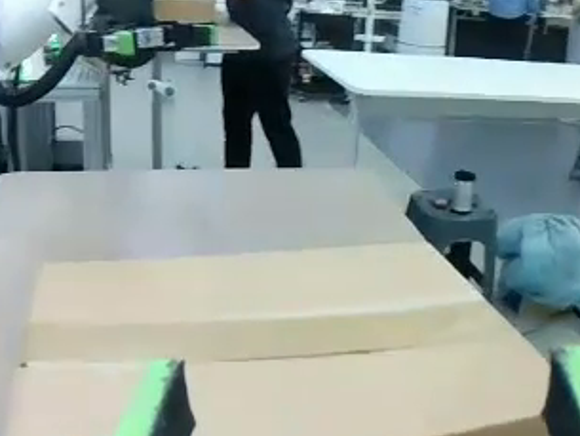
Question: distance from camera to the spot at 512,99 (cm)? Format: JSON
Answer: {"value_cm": 173.7}

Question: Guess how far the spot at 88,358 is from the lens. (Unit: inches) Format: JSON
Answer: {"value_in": 16.7}

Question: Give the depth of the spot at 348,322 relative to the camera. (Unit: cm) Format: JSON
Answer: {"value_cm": 48.2}

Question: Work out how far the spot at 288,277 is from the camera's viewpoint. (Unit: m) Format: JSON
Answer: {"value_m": 0.551}

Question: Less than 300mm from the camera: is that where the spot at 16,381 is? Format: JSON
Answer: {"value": false}

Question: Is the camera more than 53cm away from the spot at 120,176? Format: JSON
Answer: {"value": true}

